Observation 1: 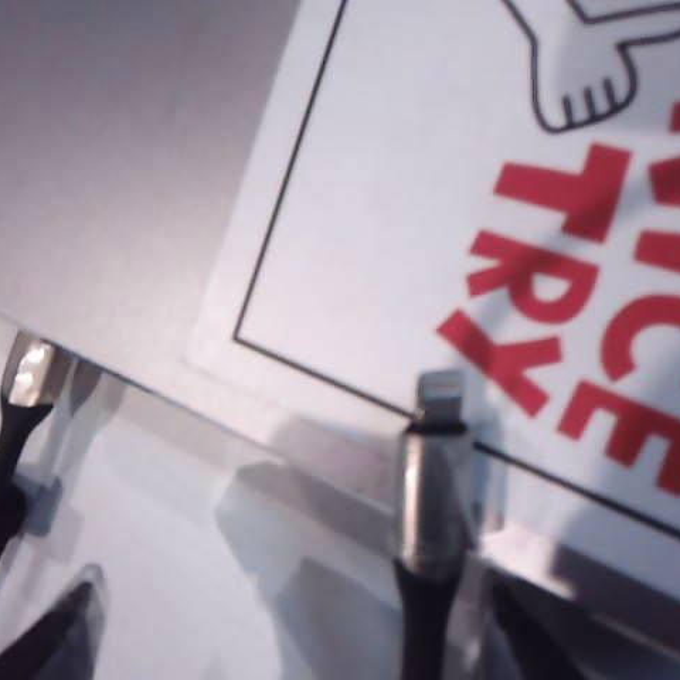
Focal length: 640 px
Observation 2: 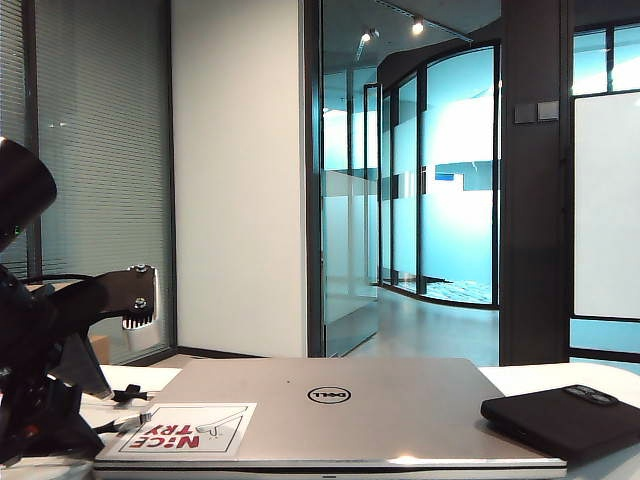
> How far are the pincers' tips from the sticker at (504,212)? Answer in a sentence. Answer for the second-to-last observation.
The gap is 6.4 centimetres.
